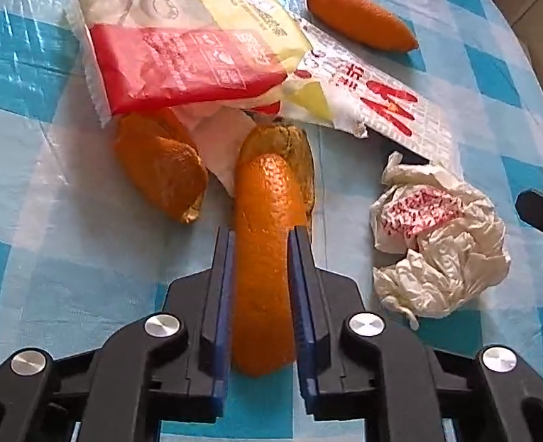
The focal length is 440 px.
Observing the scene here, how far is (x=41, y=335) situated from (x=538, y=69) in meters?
1.023

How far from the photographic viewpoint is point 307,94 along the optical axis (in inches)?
7.74

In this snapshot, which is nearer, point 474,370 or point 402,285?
point 474,370

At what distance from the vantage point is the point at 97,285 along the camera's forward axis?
0.150 m

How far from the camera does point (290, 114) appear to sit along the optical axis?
194 millimetres

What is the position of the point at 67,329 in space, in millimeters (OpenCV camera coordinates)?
(-70, 41, 139)

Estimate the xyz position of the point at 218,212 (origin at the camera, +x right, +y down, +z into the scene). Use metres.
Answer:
(-0.022, -0.003, 0.183)

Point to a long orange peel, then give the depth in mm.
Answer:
(262, 259), 145 mm

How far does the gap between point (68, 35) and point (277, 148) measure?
11.8cm

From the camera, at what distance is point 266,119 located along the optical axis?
0.190m

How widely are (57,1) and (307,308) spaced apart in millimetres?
202

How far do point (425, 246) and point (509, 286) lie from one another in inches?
3.75

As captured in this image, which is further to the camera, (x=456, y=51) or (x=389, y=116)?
(x=456, y=51)

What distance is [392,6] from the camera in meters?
0.308

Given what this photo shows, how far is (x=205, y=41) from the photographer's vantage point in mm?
179

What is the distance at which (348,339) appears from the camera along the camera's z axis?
8.0 cm

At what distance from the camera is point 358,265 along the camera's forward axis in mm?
199

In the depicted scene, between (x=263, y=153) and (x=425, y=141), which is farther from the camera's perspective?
(x=425, y=141)
